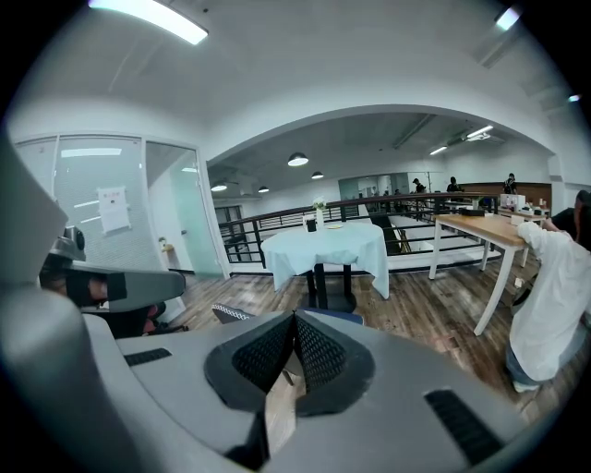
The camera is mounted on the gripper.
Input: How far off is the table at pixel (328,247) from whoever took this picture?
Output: 0.775 m
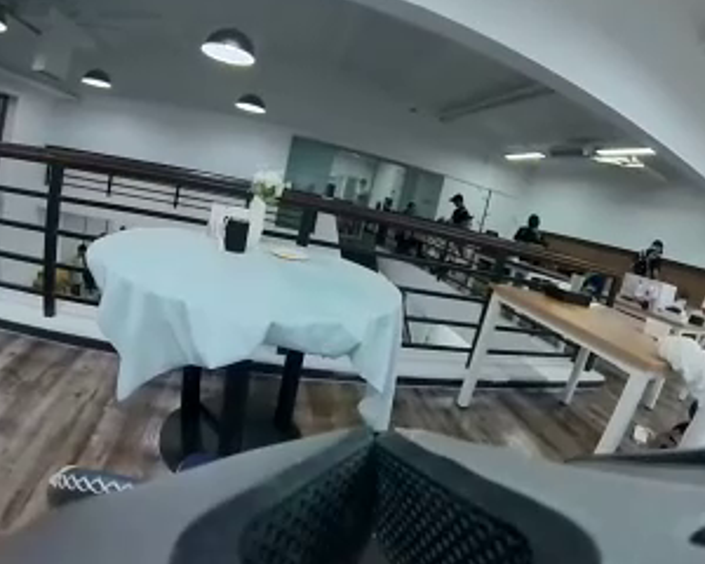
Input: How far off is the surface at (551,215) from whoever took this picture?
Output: 5.883 m
